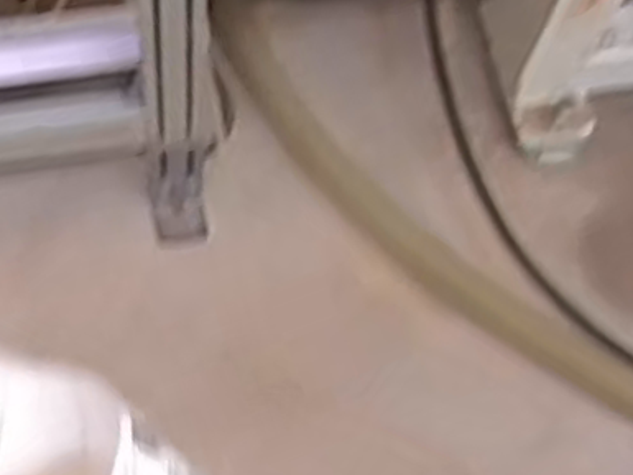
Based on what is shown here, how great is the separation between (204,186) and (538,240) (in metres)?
0.514

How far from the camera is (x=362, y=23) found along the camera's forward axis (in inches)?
71.27

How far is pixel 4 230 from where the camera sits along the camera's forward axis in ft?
5.194

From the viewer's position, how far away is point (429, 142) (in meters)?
1.742

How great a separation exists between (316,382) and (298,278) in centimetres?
15.8

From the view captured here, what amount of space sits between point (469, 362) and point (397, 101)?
17.68 inches

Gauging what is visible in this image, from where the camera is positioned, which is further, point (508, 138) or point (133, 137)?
point (508, 138)

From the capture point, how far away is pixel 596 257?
1.681 m

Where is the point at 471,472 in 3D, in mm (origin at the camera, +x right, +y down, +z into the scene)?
(216, 330, 1541)

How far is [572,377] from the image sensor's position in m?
1.645

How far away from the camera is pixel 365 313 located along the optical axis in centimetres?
162.4

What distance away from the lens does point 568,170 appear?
1.731 m

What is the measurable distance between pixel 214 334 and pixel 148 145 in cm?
29.7

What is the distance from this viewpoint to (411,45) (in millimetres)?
1826

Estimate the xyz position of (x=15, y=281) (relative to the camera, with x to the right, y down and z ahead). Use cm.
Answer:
(-44.8, 6.6, 159.1)

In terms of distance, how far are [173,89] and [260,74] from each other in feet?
1.096

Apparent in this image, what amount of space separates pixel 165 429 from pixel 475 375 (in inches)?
18.03

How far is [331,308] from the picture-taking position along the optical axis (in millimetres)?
1623

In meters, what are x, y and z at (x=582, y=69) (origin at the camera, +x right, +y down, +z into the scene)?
(0.401, -0.253, 1.703)

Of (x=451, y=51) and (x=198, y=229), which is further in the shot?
(x=451, y=51)

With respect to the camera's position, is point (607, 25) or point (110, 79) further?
point (607, 25)
